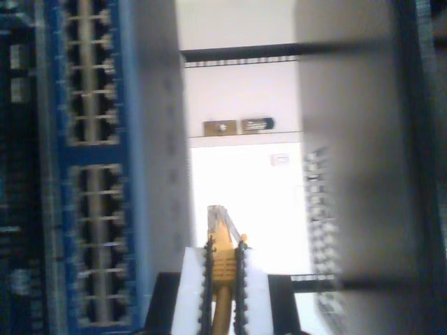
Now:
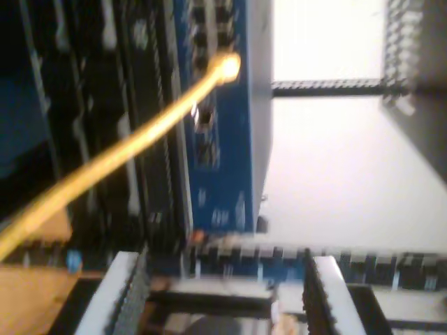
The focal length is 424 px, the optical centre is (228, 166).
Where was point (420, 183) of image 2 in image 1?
out of view
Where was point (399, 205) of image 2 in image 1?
out of view
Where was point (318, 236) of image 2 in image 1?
out of view
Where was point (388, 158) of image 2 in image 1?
out of view
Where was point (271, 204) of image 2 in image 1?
out of view
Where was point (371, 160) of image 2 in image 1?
out of view
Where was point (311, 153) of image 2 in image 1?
out of view
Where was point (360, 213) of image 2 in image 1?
out of view
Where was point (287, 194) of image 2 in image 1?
out of view
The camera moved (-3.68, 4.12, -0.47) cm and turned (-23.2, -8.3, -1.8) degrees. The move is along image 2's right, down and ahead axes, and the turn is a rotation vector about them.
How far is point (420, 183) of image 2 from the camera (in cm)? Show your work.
Same point in image 1: out of view, so can't triangulate
Depth by eye ≈ 224.7 cm
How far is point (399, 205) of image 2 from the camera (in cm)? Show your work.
Same point in image 1: out of view, so can't triangulate
Depth by eye ≈ 230.0 cm
